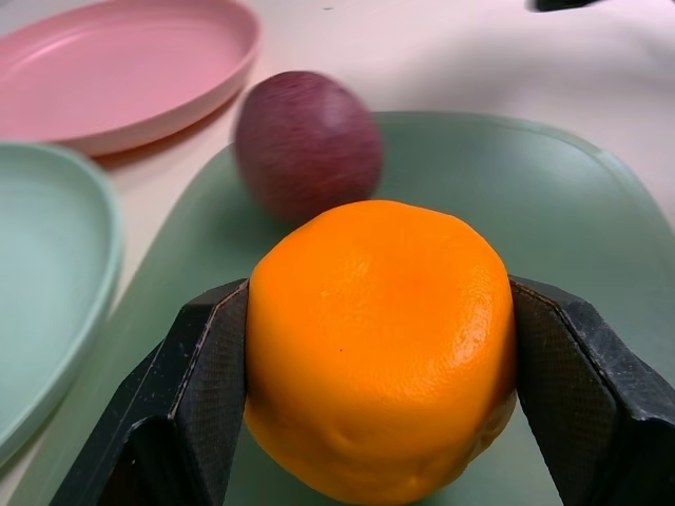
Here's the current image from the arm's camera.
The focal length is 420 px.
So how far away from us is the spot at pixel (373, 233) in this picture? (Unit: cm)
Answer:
9.6 cm
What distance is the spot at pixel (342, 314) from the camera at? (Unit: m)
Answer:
0.081 m
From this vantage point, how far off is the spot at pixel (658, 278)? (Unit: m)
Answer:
0.153 m
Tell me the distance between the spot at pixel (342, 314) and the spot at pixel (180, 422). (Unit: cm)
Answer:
3.4 cm
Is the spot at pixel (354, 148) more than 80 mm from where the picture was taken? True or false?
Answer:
true
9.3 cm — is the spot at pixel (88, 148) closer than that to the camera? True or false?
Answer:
false
